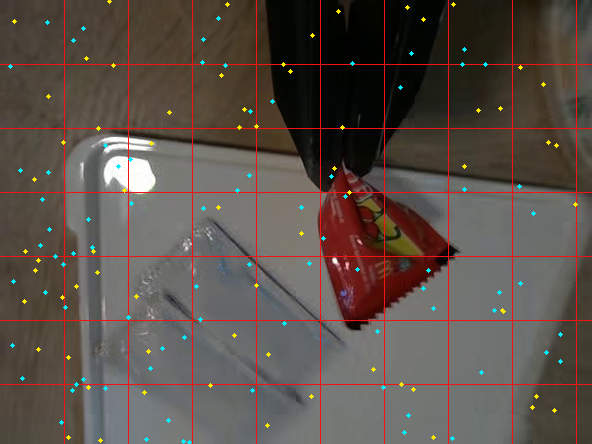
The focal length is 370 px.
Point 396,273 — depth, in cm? 7.2 centimeters.
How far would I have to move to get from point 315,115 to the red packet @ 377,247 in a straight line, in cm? 2.9 centimeters.
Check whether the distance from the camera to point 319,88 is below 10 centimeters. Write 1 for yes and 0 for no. 1
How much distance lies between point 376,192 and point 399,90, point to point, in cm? 2.4 centimeters.
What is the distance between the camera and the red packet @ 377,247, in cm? 7.5 centimeters.
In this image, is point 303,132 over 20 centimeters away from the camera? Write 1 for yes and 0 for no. 0
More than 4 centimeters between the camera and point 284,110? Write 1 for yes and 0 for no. 1
